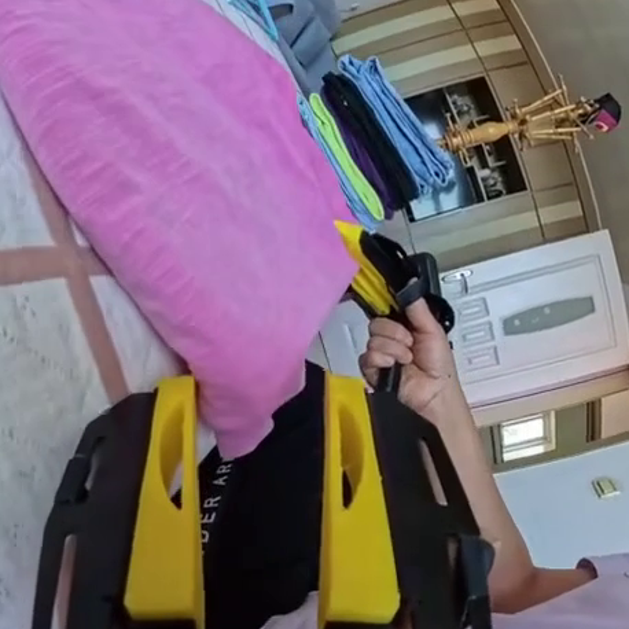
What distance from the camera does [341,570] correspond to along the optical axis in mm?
62

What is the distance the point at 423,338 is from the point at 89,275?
1.080 ft

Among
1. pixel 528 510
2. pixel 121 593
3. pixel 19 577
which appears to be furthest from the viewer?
pixel 528 510

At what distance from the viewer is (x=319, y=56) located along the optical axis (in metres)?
3.397

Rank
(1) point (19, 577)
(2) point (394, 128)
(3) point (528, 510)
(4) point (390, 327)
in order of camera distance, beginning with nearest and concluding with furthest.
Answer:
(1) point (19, 577) < (4) point (390, 327) < (2) point (394, 128) < (3) point (528, 510)

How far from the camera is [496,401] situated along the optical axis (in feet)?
8.761

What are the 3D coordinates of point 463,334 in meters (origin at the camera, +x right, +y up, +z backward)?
(1.054, -0.112, -2.661)

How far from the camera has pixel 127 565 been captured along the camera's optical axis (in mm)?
56

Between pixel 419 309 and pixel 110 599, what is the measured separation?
0.376 metres

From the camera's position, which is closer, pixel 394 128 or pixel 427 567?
pixel 427 567

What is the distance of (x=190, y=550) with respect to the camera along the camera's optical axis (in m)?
0.062

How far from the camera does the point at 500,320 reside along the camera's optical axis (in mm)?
2615

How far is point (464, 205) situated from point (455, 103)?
3.774 ft

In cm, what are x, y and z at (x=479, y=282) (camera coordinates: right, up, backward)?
(115.3, 25.1, -261.6)

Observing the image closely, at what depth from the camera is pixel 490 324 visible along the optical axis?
2.630 meters

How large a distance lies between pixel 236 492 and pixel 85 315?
25.1 cm

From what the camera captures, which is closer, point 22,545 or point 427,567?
point 427,567

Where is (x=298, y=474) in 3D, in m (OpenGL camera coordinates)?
(-0.014, -0.168, -0.386)

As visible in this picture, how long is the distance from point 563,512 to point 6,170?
1.898 meters

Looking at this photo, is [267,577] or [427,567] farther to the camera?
[267,577]

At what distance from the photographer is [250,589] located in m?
0.286

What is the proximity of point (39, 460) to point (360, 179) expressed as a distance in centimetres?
102.0

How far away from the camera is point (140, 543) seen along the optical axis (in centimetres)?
6.1
